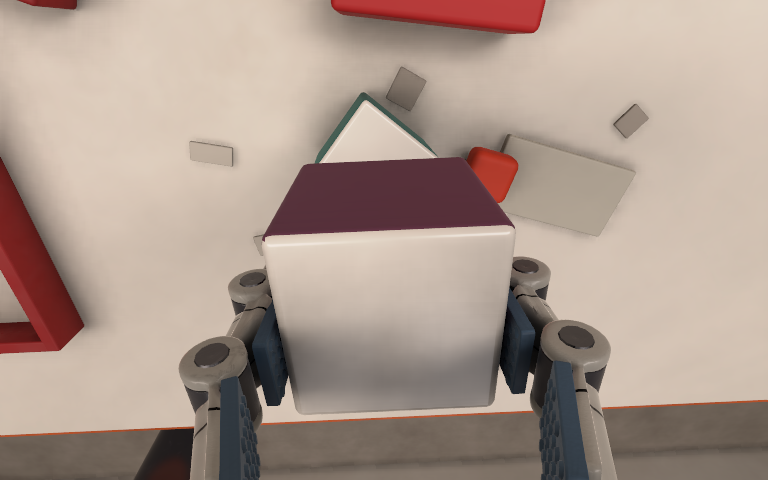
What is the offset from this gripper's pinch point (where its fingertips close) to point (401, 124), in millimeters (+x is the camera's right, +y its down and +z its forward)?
(10, -90, 121)

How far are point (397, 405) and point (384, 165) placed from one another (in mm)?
75

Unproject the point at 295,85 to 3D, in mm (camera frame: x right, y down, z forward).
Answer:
(-64, -111, 281)

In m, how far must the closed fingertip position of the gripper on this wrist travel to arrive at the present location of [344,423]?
1.76

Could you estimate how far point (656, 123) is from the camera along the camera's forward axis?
0.30m

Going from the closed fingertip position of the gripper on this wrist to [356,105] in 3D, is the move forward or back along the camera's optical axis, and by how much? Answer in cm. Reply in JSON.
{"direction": "forward", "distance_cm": 10.9}

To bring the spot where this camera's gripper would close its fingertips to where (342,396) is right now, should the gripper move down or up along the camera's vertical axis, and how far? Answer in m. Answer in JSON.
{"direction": "down", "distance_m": 0.030}

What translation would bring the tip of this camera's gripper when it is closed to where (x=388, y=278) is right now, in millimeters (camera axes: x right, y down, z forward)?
(-1, -5, -47)

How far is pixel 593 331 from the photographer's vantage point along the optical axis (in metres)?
0.09

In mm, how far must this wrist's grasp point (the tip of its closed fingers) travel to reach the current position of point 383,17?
173

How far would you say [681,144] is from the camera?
307 millimetres

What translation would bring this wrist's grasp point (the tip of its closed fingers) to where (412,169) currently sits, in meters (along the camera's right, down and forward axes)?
(0.008, -0.037, -0.012)

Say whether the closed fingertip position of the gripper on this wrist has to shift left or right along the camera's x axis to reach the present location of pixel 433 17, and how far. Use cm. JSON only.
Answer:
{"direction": "right", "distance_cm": 2.6}

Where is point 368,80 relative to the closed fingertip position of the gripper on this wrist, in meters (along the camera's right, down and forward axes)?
(-0.013, -0.128, 0.141)

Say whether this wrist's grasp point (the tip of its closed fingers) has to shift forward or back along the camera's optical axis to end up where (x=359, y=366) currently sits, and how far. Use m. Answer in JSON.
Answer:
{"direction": "back", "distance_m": 0.034}

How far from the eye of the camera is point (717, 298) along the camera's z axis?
0.38 metres

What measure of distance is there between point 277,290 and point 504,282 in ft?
0.18

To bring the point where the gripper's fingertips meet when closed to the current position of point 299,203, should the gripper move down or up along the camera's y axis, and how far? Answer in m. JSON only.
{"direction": "up", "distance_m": 0.023}

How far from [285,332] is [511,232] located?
2.38 inches

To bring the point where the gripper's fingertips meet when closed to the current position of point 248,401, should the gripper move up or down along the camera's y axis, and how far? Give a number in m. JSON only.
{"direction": "down", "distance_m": 0.025}
